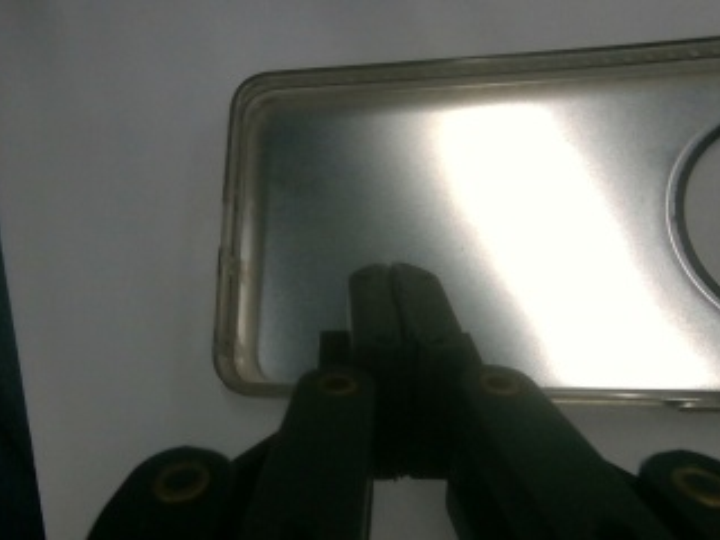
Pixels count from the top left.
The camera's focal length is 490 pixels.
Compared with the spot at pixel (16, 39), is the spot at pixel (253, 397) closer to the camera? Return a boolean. True
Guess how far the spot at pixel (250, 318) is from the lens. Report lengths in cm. 12.0 cm.
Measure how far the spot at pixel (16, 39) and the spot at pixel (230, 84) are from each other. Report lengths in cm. 7.3 cm.
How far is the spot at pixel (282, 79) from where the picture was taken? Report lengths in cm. 13.2 cm.
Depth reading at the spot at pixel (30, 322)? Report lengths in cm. 12.5 cm.
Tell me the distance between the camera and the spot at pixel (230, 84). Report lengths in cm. 13.4 cm.
